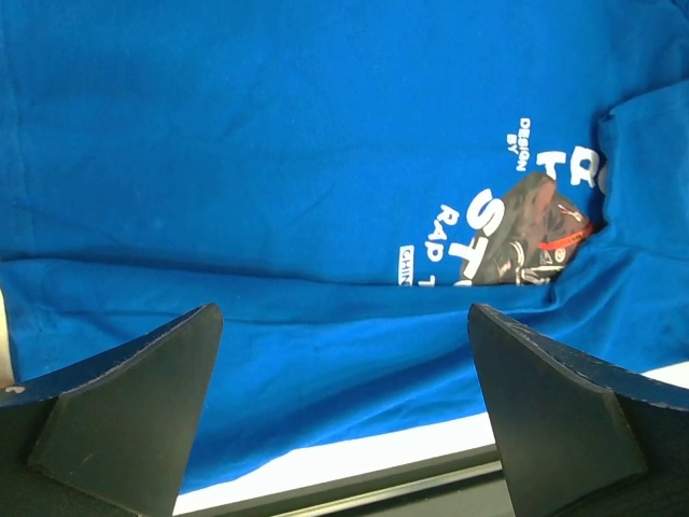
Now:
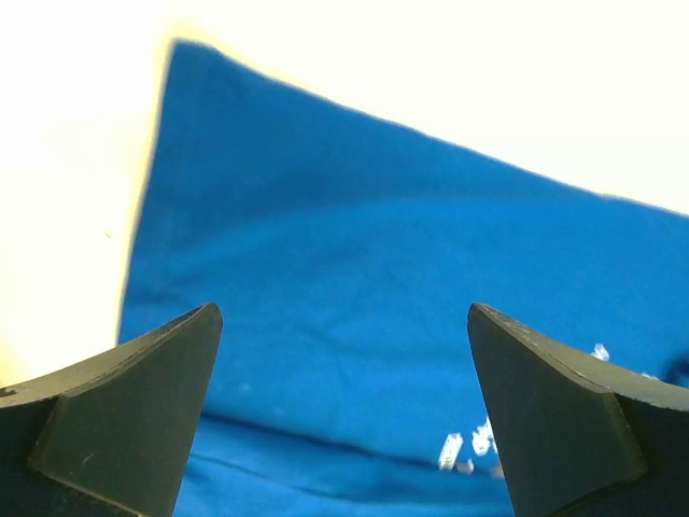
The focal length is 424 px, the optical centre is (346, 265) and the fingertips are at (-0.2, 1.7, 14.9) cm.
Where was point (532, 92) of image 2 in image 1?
out of view
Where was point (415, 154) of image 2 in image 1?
out of view
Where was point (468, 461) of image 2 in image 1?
[429, 278]
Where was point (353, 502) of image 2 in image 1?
[315, 326]
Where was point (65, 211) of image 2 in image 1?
out of view
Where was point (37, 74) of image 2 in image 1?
out of view
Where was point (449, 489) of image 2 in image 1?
[414, 301]
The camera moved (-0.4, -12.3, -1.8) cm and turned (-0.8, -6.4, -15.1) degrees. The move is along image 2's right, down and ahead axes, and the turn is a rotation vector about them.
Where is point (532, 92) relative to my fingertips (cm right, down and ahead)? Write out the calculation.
Same point in image 1: out of view, so can't triangulate
Estimated depth ≈ 22.6 cm
Right of the camera = (x − centre x) × depth ÷ focal length = (532 − 346) × 22.6 ÷ 424 = 9.9 cm
Down from the camera = (y − centre y) × depth ÷ focal length = (92 − 265) × 22.6 ÷ 424 = -9.2 cm
Offset = (right, down, depth) − fingertips = (9.9, -9.2, 22.6) − (-0.2, 1.7, 14.9) = (10.1, -10.9, 7.7) cm
Between the fingers? no
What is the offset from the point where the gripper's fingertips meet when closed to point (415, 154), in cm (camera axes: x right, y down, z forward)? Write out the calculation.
Same point in image 1: out of view, so can't triangulate
Estimated depth ≈ 22.6 cm
Right of the camera = (x − centre x) × depth ÷ focal length = (415 − 346) × 22.6 ÷ 424 = 3.7 cm
Down from the camera = (y − centre y) × depth ÷ focal length = (154 − 265) × 22.6 ÷ 424 = -5.9 cm
Offset = (right, down, depth) − fingertips = (3.7, -5.9, 22.6) − (-0.2, 1.7, 14.9) = (3.9, -7.6, 7.7) cm
Between the fingers? no
